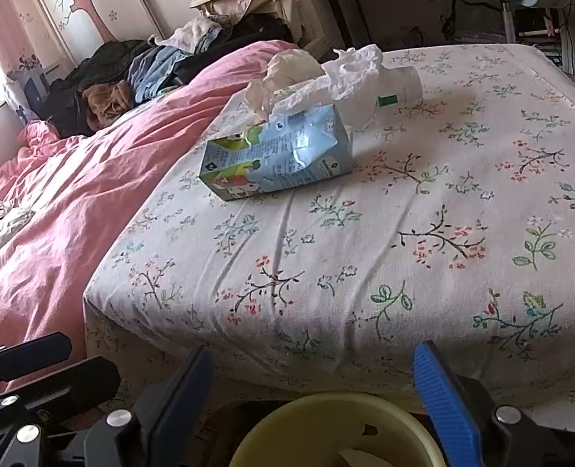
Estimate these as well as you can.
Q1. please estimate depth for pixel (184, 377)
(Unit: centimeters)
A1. 8.2

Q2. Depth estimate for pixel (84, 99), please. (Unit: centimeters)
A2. 111.8

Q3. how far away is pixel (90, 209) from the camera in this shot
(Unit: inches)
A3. 15.5

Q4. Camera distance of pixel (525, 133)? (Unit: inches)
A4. 8.8

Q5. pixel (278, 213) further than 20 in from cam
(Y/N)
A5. N

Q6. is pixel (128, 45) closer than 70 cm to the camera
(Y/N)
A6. N

